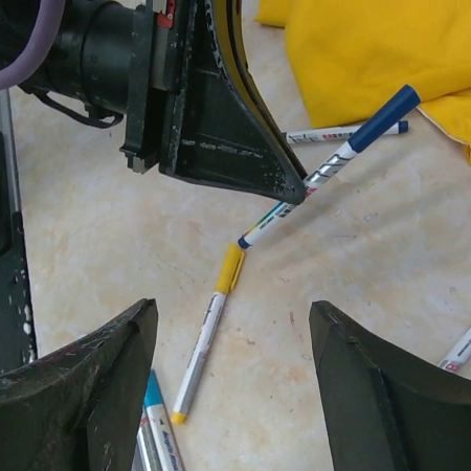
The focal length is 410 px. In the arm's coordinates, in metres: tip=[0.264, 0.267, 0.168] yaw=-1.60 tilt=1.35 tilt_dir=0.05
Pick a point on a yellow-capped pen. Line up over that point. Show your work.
Yellow-capped pen: at (234, 256)
Spot straight below the gripper: (306, 381)
Error right in the image ~ -0.050 m
Error up in the image ~ 0.098 m
Image right, in the arm's axes = (cos(yaw), sin(yaw)) = (cos(-1.60), sin(-1.60)) = (-0.029, -1.000)
Image up, in the arm's axes = (-sin(yaw), cos(yaw)) = (1.000, -0.029)
Move = error right * image right + error up * image up = -0.050 * (-0.029, -1.000) + 0.098 * (1.000, -0.029) = (0.099, 0.047) m
Target = tip + move = (0.264, 0.267) + (0.099, 0.047) = (0.363, 0.314) m
Length of the move = sqrt(0.099**2 + 0.047**2) = 0.110 m
Already lined up (within 0.02 m)? 0.110 >= 0.02, so no
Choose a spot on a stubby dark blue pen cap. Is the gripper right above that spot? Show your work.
Stubby dark blue pen cap: at (404, 102)
Spot straight below the gripper: (306, 381)
Error right in the image ~ 0.078 m
Error up in the image ~ 0.114 m
Image right, in the arm's axes = (cos(yaw), sin(yaw)) = (cos(-1.60), sin(-1.60)) = (-0.029, -1.000)
Image up, in the arm's axes = (-sin(yaw), cos(yaw)) = (1.000, -0.029)
Move = error right * image right + error up * image up = 0.078 * (-0.029, -1.000) + 0.114 * (1.000, -0.029) = (0.112, -0.081) m
Target = tip + move = (0.264, 0.267) + (0.112, -0.081) = (0.376, 0.186) m
Length of the move = sqrt(0.112**2 + (-0.081)**2) = 0.138 m
Lined up (within 0.02 m)? 0.138 >= 0.02, so no
